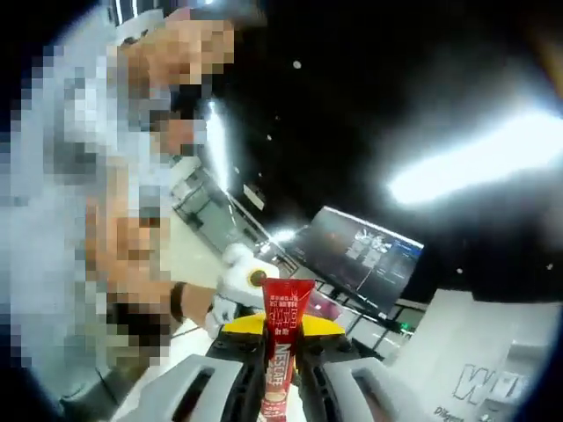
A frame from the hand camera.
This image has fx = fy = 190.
Seen from the camera, the surface at (413, 226) lies at a depth of 2.0 metres.
The surface at (194, 330) is at a depth of 0.4 metres.
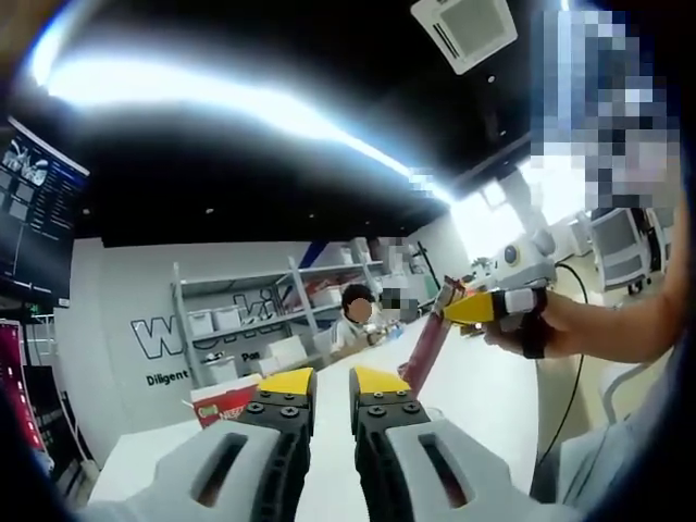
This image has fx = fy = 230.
Seen from the camera, the surface at (356, 79) lies at a depth of 1.7 metres.
The surface at (210, 143) is at a depth of 1.7 metres.
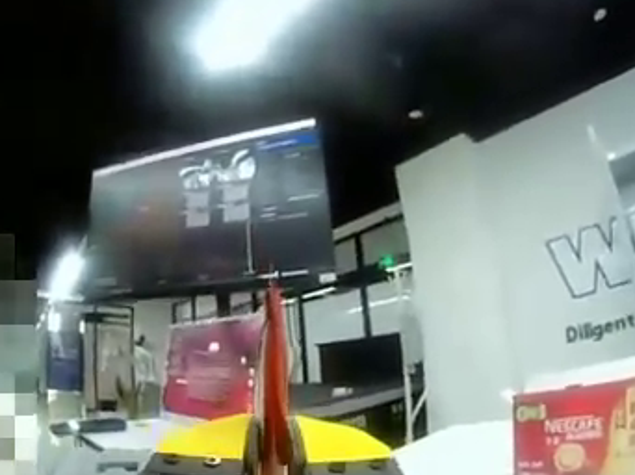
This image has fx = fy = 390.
Seen from the camera, the surface at (461, 282) lies at a depth of 2.7 metres.
The surface at (530, 392) is at a depth of 0.6 metres.
